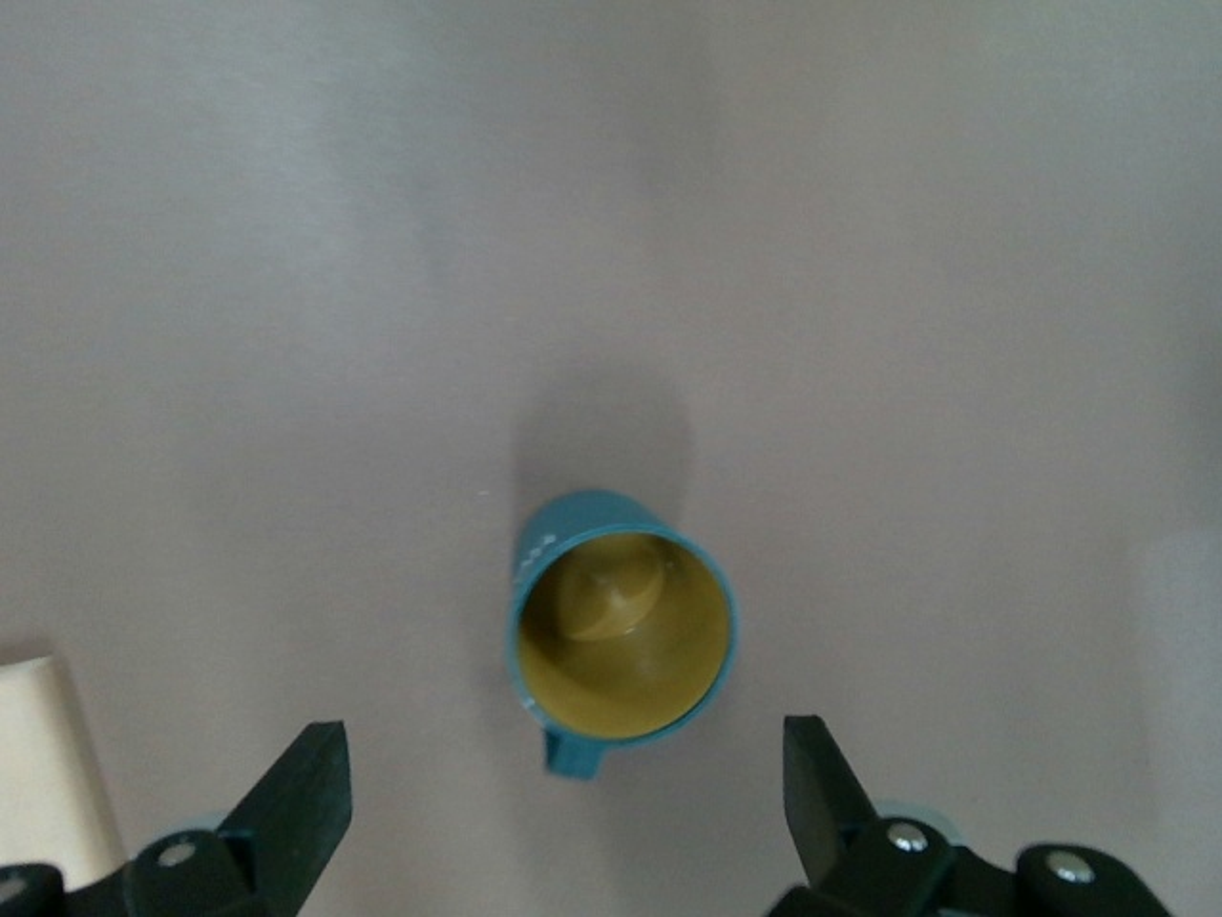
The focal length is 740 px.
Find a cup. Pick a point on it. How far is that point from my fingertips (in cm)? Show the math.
Where the fingertips would meet: pixel (567, 730), depth ≈ 16.4 cm
Cup: pixel (621, 610), depth ≈ 33.1 cm
Ahead = object depth - fingertip depth = 33.1 - 16.4 = 16.7 cm
Right of the fingertips ≈ 1.3 cm
Down from the fingertips ≈ 0.7 cm
Total distance = √(ahead² + right² + down²) = √(16.7² + 1.3² + 0.7²) = 16.8 cm
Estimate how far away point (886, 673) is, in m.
0.371
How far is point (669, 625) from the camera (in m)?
0.318
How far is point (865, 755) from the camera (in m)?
0.373
